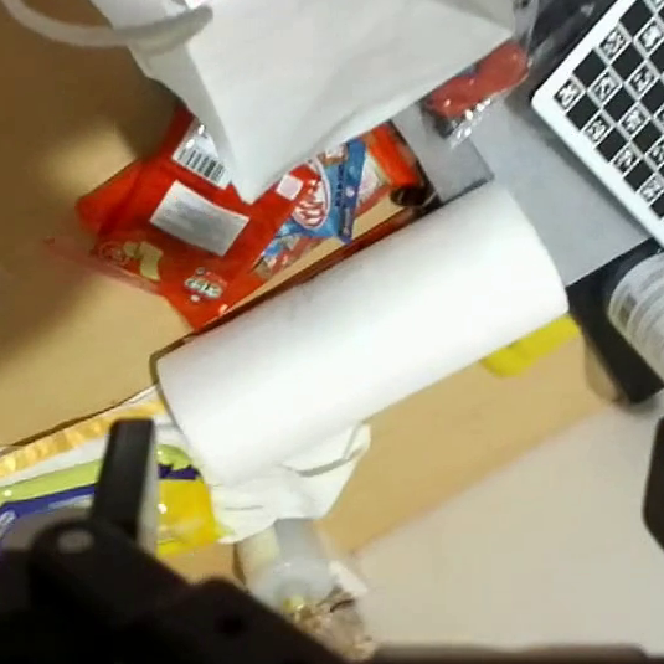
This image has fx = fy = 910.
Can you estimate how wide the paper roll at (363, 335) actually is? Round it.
11 cm
